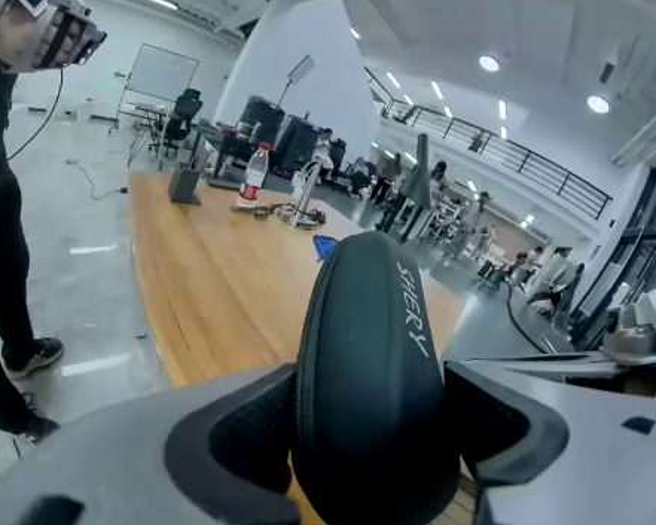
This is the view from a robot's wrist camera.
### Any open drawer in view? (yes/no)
No

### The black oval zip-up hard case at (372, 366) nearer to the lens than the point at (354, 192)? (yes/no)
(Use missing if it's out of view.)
Yes

